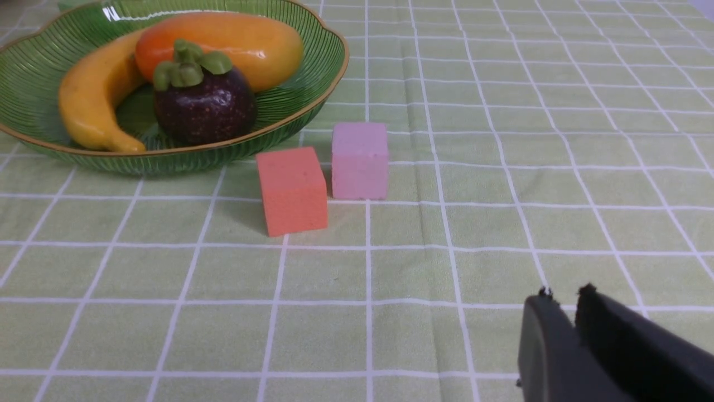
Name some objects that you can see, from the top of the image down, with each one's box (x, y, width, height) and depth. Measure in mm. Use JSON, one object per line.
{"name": "green bowl", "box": [0, 0, 349, 175], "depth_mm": 373}
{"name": "orange mango", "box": [134, 12, 170, 81], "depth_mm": 367}
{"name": "yellow banana", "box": [59, 30, 87, 123], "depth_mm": 337}
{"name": "purple mangosteen", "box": [153, 39, 105, 106], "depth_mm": 310}
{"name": "pink block", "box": [332, 122, 57, 77], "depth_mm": 297}
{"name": "red block", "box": [255, 147, 73, 90], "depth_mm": 277}

